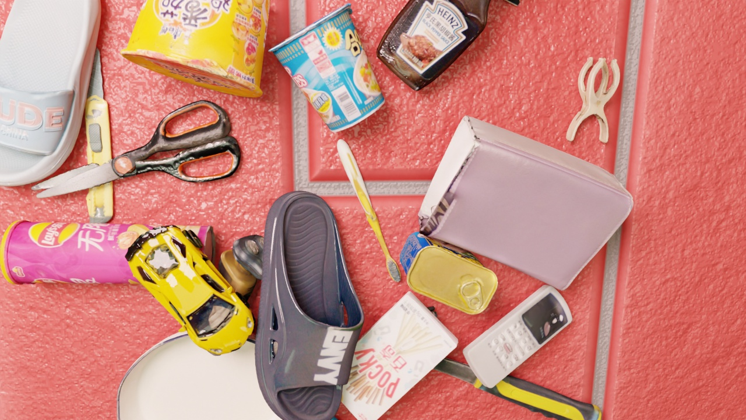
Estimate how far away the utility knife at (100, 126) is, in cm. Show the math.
Edges: (95, 50), (100, 223)
Actual size parallel to the image plane ≈ 19.5 cm
Size in pixels = sqrt((100 - 95)^2 + (223 - 50)^2) = 173 px
Focal length ≈ 530 px
Distance from the camera = focal length * actual size / size in pixels = 530 * 19.5 / 173 = 59.7 cm
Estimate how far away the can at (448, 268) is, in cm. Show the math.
Edges: (399, 255), (494, 294)
Actual size parallel to the image plane ≈ 12.2 cm
Size in pixels = sqrt((494 - 399)^2 + (294 - 255)^2) = 103 px
Distance from the camera = focal length * actual size / size in pixels = 530 * 12.2 / 103 = 62.8 cm
